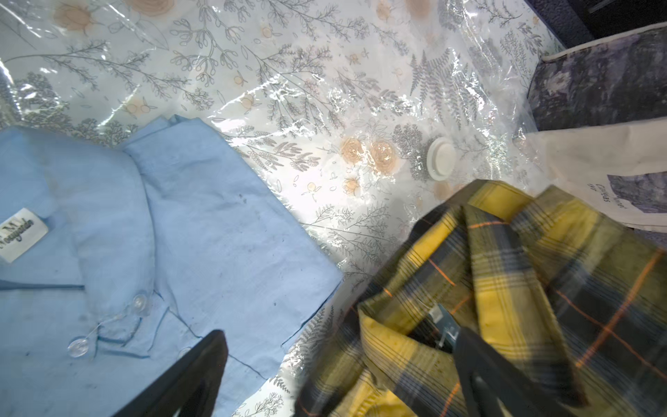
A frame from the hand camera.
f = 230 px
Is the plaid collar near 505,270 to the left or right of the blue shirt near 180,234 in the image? right
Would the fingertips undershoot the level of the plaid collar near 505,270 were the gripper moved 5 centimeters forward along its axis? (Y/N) Y
